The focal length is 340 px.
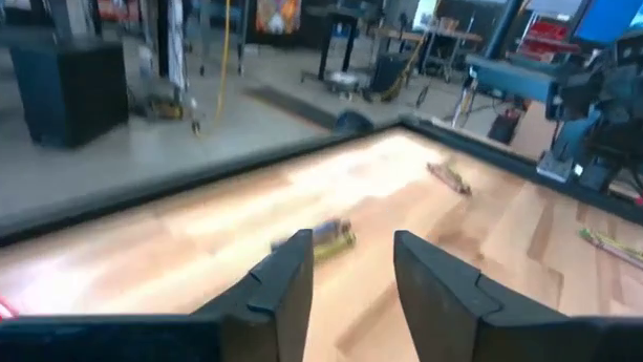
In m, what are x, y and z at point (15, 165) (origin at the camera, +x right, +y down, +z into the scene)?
(-1.647, -0.084, 1.822)

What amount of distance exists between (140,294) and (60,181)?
196.5 cm

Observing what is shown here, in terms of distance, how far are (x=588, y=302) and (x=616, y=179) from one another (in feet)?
1.29

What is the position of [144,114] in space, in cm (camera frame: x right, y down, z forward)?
(-142.1, -52.9, 272.8)

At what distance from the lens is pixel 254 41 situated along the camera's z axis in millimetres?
4753

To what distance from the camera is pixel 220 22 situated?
4.18m

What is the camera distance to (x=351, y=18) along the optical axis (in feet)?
14.54

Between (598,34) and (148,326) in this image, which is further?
(598,34)

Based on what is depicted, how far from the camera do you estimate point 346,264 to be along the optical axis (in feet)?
1.06

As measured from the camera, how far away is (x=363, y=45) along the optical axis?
5.35 m

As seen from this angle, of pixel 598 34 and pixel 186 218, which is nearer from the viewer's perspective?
pixel 186 218

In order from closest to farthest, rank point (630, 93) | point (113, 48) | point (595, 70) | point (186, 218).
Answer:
point (186, 218) → point (630, 93) → point (595, 70) → point (113, 48)

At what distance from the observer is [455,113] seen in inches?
49.37

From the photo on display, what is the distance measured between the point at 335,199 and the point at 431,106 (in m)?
4.45

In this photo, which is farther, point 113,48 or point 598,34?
point 113,48

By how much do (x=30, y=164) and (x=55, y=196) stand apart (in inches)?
15.37

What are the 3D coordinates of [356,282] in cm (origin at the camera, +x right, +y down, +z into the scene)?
(3.1, 9.2, 30.5)

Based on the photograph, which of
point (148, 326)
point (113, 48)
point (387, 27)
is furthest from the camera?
point (387, 27)

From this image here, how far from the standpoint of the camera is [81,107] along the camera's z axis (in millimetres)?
2067

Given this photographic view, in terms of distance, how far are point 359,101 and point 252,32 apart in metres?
1.81

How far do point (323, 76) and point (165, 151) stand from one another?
287.2cm

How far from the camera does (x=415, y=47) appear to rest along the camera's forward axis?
15.779ft

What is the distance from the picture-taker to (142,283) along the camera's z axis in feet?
0.86
